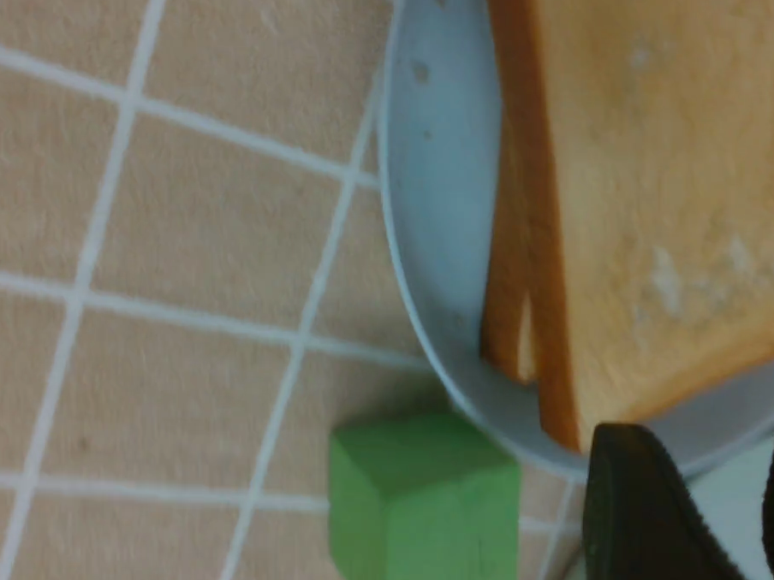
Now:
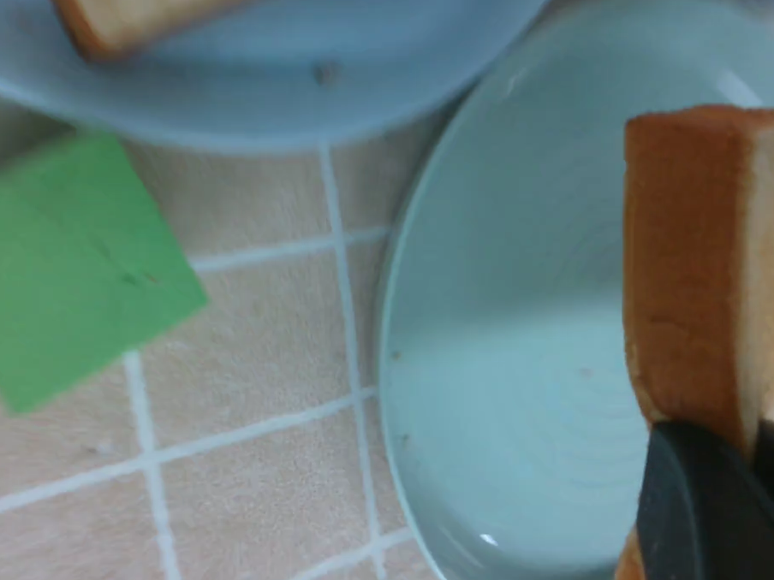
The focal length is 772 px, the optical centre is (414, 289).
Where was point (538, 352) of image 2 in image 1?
out of view
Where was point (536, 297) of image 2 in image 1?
out of view
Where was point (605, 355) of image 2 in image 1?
out of view
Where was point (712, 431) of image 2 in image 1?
on the gripper
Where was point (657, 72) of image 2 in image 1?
out of view
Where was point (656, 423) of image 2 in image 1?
on the gripper
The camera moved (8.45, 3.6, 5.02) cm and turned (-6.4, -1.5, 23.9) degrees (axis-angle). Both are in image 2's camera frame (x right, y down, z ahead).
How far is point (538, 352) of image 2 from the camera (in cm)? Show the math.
Match in image 1: out of view, so can't triangulate
Depth by eye ≈ 22.6 cm
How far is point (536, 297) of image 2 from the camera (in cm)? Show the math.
Match in image 1: out of view, so can't triangulate
Depth by eye ≈ 22.4 cm
